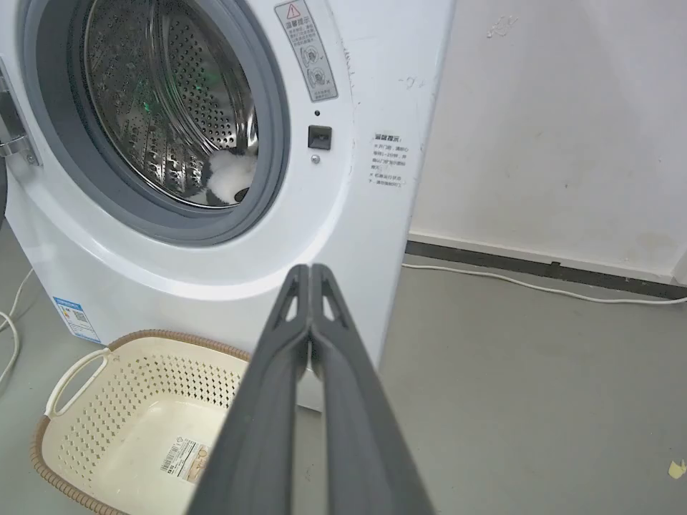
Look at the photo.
Quick one: depth of the spot at x=645, y=97?
Answer:
69 centimeters
What depth does the camera see the spot at x=187, y=395 at?
Answer:
59 centimeters
Report the depth value at the spot at x=363, y=86.
Answer:
28 centimeters
Which has the lower depth value, the spot at x=435, y=206 or the spot at x=564, y=101?
Answer:
the spot at x=564, y=101
Please report the distance between the lens and the spot at x=220, y=295.
Answer:
48 centimeters
Range to the spot at x=377, y=242?
Answer:
36 centimeters
